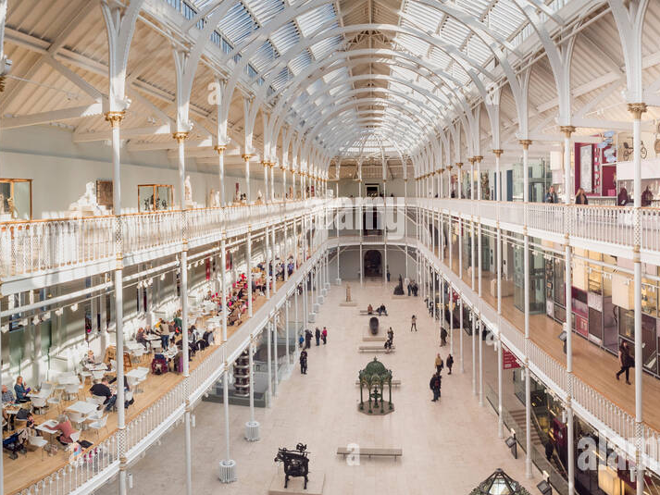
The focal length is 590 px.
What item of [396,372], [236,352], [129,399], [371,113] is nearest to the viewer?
[129,399]

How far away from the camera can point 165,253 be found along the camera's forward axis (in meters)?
16.4

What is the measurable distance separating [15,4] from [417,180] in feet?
197

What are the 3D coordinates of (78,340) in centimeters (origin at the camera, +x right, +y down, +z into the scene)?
(-931, 345, 2238)

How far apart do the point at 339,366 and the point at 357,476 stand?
1374 cm

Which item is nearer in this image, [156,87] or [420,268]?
[156,87]

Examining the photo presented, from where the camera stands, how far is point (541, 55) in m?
22.0

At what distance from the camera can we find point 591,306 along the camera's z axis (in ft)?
77.1

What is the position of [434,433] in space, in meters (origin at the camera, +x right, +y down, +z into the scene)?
(4.17, 7.40, 23.30)

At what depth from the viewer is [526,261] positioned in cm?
1932

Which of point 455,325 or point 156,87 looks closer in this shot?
point 156,87

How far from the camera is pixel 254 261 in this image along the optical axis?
5039 cm

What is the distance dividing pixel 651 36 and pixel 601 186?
979cm

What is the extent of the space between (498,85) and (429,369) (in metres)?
15.5

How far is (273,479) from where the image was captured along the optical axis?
19534 mm

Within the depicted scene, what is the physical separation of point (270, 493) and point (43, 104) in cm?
1477

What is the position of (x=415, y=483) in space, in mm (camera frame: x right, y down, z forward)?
(2757, 7618, 18902)

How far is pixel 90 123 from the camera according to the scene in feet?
77.7

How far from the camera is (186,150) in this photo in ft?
111

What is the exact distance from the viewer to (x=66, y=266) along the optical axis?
39.6ft

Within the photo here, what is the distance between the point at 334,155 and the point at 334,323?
3727cm

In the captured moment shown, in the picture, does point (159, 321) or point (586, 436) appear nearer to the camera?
point (586, 436)

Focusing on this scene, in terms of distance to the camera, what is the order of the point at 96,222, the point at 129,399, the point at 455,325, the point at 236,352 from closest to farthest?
the point at 96,222 < the point at 129,399 < the point at 236,352 < the point at 455,325
